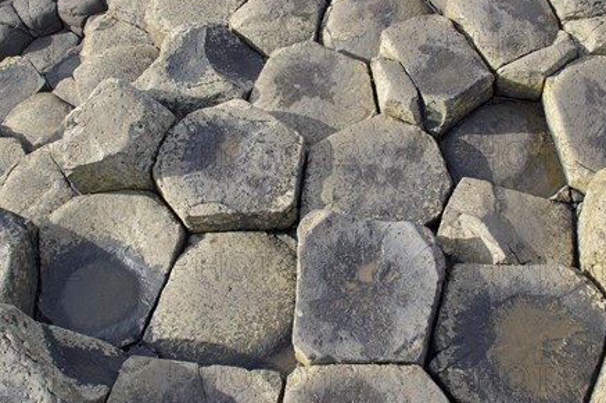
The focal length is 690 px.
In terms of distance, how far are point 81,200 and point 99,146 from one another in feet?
1.04

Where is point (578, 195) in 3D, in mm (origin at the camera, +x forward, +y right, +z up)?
(3031, 1207, 24)

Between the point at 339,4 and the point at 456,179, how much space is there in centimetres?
125

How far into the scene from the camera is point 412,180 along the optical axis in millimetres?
3031

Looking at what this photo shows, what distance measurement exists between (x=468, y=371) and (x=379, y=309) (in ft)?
1.24

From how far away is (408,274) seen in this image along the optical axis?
2.56 meters

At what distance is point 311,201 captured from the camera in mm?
2984

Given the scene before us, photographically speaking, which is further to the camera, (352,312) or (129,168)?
(129,168)

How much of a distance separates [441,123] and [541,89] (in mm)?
531

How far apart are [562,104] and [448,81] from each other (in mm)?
521

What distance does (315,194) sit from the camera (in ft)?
9.82

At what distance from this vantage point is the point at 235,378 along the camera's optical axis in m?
2.47

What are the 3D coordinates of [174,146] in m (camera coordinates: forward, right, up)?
(3.05, -0.57, 0.24)

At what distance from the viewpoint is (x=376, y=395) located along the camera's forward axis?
234 centimetres

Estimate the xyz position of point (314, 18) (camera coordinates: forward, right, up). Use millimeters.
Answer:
(3776, 61, 999)

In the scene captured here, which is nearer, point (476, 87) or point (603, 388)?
point (603, 388)

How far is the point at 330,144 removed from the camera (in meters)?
3.12

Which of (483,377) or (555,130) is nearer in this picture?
(483,377)

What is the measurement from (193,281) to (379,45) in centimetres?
159

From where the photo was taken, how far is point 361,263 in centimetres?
258

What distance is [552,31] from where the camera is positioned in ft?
11.1
